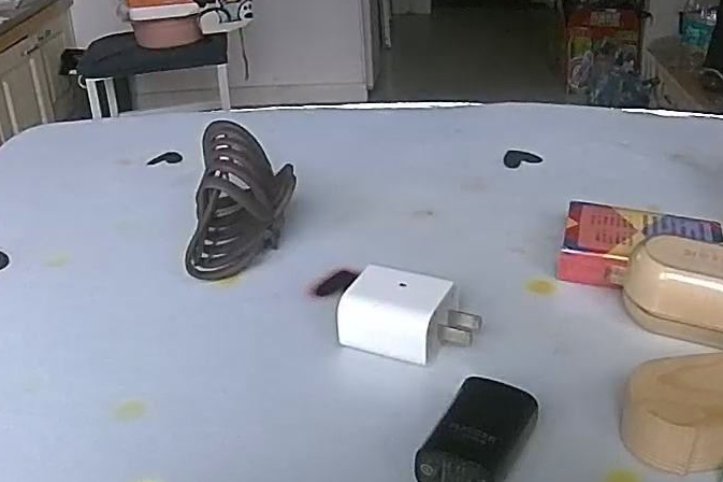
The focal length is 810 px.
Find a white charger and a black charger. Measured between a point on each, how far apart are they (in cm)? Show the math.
White charger: pixel (396, 314), depth: about 32.3 cm
Black charger: pixel (462, 465), depth: about 25.7 cm
Gap in the image plane: about 5.4 cm
Depth gap = 32.3 - 25.7 = 6.6 cm
Total distance = sqrt(gap in the image plane^2 + depth gap^2) = sqrt(5.4^2 + 6.6^2) = 8.5 cm
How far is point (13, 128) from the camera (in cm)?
229.8
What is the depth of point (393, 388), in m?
0.322
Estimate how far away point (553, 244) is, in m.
0.406
